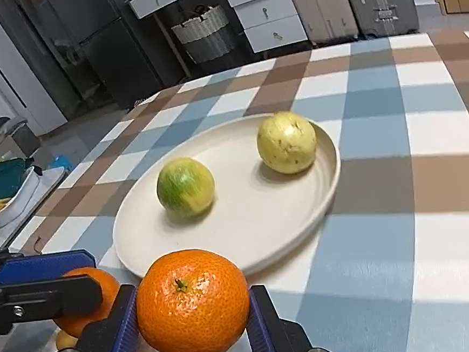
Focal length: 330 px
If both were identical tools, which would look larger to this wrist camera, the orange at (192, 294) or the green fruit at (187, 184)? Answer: The orange.
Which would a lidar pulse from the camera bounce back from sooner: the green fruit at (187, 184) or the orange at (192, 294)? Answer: The orange.
